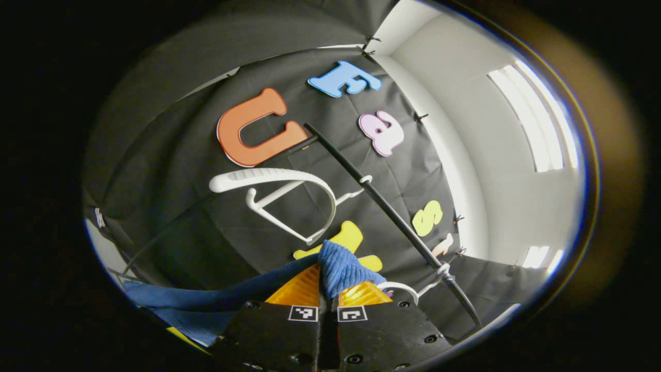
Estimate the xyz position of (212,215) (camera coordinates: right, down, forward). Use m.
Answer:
(-0.386, 0.105, 0.446)

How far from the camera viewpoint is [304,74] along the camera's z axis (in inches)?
20.51

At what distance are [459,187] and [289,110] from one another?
1184 millimetres

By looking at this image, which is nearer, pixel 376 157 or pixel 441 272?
pixel 441 272

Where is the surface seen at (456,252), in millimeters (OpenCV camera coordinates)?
(834, 479, 749)

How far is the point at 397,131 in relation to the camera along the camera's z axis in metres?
0.67

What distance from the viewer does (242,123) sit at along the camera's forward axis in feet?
1.52

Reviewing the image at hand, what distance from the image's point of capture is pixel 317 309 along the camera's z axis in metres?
0.06

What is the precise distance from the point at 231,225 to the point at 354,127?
606 millimetres

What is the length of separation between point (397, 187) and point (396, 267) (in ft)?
1.41

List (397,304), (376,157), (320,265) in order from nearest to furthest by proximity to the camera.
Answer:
(397,304), (320,265), (376,157)

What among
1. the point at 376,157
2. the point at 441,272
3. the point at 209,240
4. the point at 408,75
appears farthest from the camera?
the point at 408,75

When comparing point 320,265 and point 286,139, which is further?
point 286,139

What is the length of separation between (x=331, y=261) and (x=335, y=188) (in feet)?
1.50

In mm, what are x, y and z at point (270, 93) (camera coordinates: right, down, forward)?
(-209, -389, 485)

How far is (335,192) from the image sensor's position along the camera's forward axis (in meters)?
0.57

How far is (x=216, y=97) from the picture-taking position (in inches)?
16.05

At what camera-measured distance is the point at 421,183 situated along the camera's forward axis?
71.4cm

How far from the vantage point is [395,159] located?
2.170ft

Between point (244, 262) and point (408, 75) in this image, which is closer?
point (244, 262)

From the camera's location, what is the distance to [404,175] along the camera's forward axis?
0.68 meters

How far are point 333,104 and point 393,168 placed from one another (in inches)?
15.31

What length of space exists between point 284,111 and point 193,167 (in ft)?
1.28
